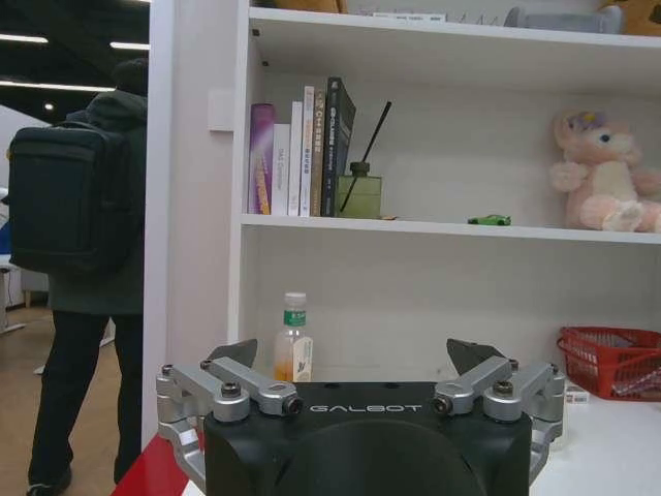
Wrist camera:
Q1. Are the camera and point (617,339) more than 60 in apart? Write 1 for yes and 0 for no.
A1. 0

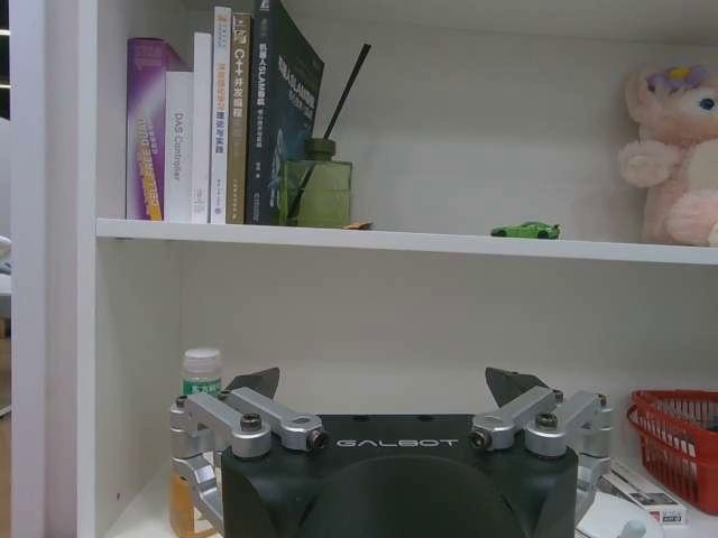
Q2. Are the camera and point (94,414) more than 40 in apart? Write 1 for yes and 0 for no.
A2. 0

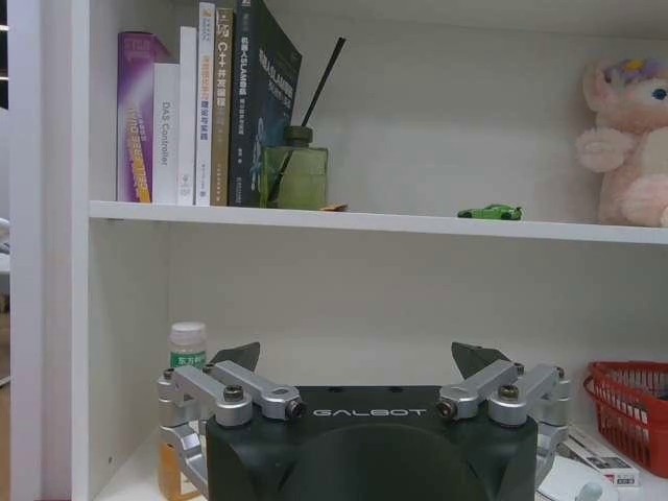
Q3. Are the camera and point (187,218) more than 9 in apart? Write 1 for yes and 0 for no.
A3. 1

